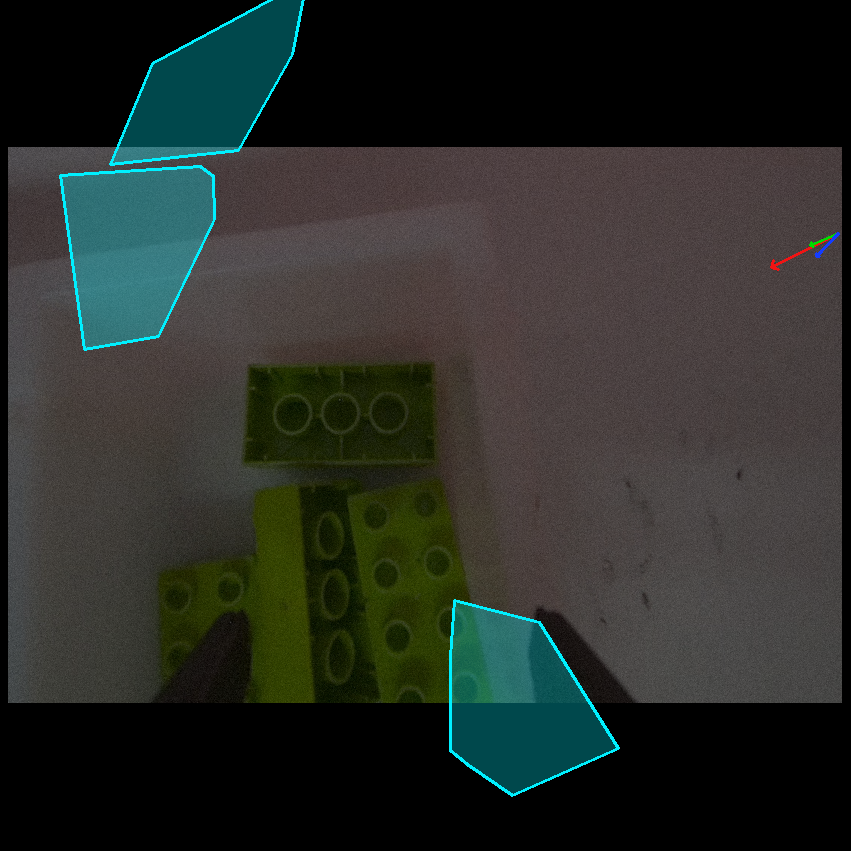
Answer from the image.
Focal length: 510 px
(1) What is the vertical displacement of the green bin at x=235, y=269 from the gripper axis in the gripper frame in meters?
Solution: 0.048 meters up
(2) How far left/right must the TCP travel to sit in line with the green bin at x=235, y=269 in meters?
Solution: 0.034 meters to the left
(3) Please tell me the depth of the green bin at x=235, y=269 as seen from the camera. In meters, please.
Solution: 0.124 meters
